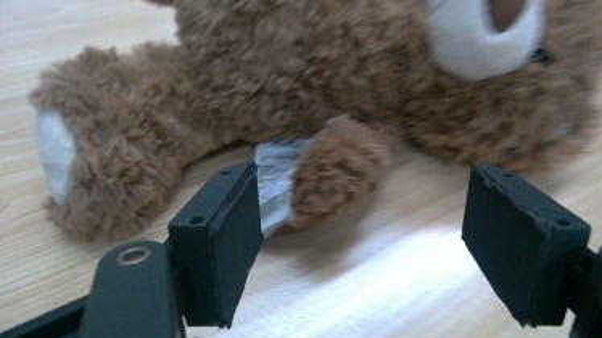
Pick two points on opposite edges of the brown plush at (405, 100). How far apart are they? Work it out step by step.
Real span ≈ 25.8 cm
Edges: (65, 124), (595, 88)
Span in pixels = √((595 − 65)² + (124 − 88)²) = 531 px
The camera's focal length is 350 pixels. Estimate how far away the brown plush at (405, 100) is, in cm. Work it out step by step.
Distance from the camera = focal length × real span ÷ span in pixels = 350 × 25.8 ÷ 531 = 17.0 cm
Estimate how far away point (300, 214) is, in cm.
15.8
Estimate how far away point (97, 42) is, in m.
0.293
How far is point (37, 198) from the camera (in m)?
0.197
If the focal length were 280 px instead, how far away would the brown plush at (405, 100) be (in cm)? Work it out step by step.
Distance from the camera = focal length × real span ÷ span in pixels = 280 × 25.8 ÷ 531 = 13.6 cm
